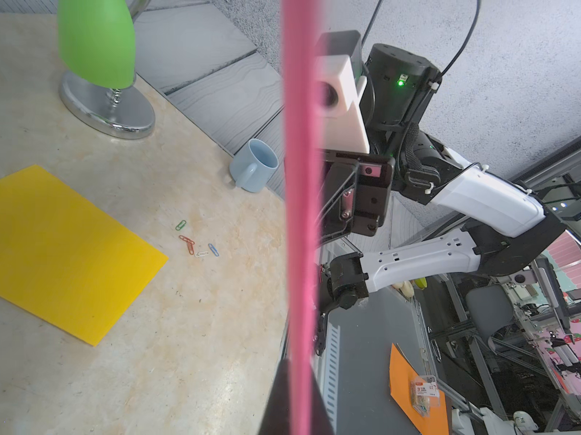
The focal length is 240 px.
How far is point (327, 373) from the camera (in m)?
0.49
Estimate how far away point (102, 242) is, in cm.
33.9
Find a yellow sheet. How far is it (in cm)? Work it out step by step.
Location: (43, 252)
Endpoints: (12, 302), (72, 189)
Size in pixels = √((72 − 12)² + (302 − 189)²) = 128 px
Physical size ≈ 15.3 cm
Distance = focal length × physical size / size in pixels = 240 × 15.3 / 128 = 28.7 cm
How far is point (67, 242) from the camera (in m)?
0.31
